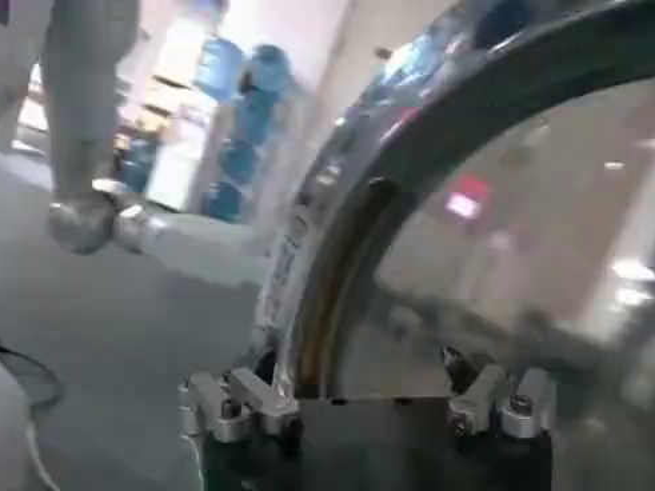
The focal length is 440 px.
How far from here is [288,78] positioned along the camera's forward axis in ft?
7.783

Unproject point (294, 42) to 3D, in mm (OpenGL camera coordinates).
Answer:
(-177, 1087, -2387)

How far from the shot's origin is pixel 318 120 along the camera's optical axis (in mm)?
2414

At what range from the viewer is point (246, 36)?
2398 mm

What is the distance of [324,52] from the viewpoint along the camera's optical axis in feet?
7.823

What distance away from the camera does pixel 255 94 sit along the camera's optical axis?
7.629 ft

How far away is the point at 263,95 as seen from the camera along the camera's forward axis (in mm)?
2334

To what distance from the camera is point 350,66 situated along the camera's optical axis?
238.4 cm

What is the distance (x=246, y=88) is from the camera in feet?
7.628

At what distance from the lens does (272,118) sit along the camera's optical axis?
7.884 feet
